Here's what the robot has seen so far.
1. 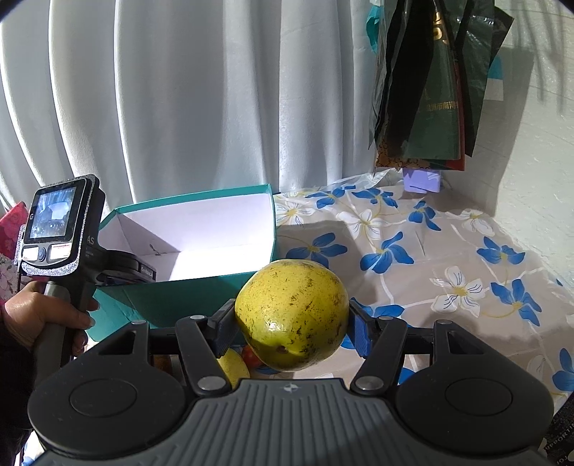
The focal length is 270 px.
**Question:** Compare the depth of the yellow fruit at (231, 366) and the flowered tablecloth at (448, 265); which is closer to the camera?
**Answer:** yellow fruit

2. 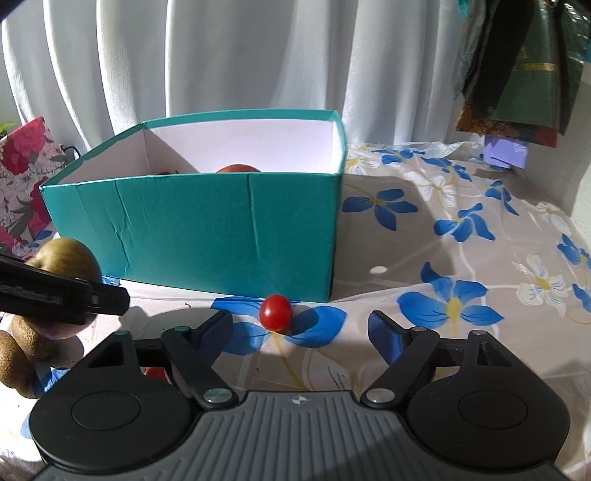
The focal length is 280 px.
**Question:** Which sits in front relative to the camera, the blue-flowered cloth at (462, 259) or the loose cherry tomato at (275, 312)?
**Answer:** loose cherry tomato

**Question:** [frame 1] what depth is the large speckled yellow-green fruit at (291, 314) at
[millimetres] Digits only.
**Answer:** 101

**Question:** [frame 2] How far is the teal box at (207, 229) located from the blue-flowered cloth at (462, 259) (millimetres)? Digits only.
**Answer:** 251

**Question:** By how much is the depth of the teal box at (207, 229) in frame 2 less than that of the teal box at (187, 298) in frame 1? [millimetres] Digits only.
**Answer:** 63

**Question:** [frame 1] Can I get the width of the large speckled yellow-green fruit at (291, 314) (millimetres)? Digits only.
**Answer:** 50

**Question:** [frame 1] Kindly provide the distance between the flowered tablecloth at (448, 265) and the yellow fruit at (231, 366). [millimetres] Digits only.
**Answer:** 351

